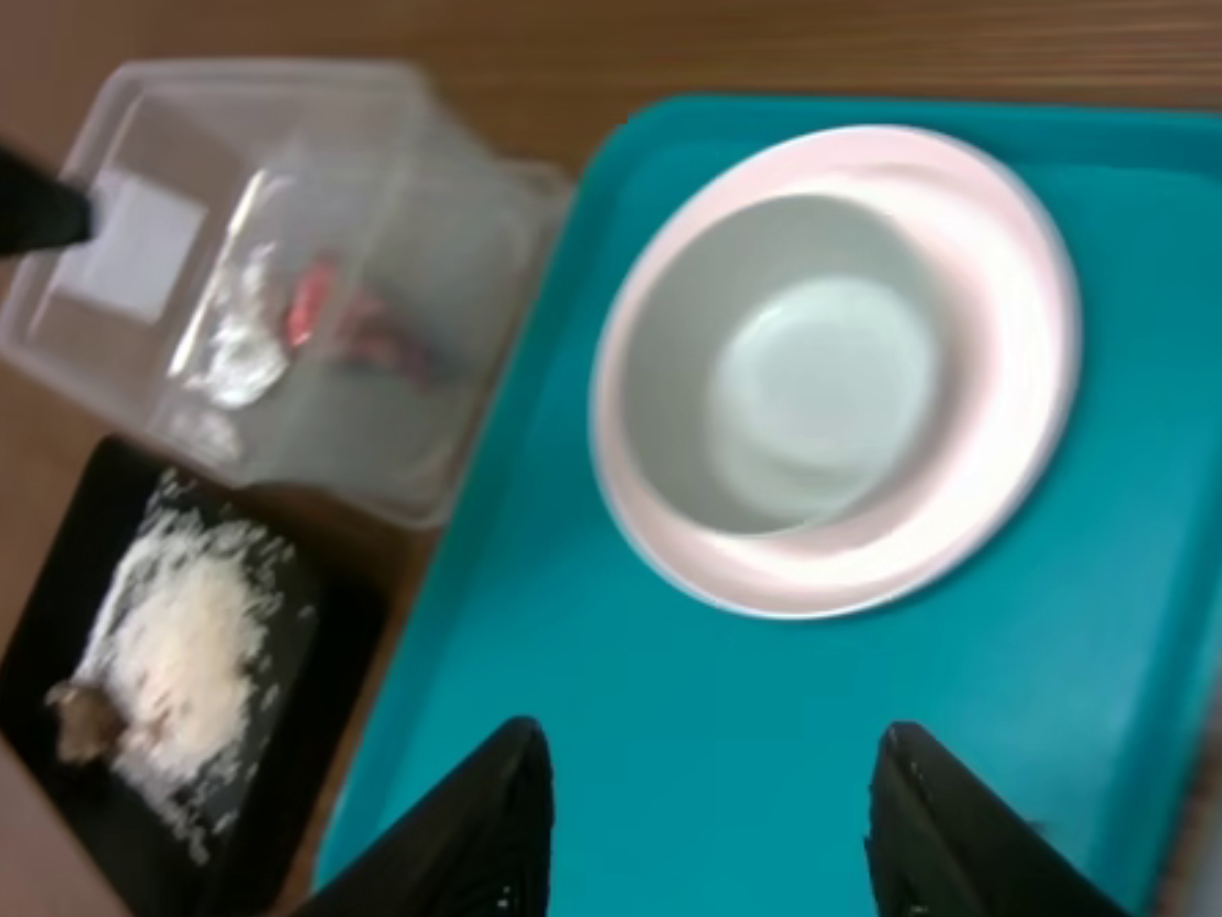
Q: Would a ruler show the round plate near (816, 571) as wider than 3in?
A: Yes.
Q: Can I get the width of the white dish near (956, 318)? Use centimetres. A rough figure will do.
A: Best guess: 18cm.
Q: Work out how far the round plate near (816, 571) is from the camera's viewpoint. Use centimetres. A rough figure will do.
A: Maybe 32cm.
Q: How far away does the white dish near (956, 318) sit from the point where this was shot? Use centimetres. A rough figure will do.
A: It's 32cm away.
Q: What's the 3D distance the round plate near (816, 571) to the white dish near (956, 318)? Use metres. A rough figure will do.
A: Roughly 0.10m.
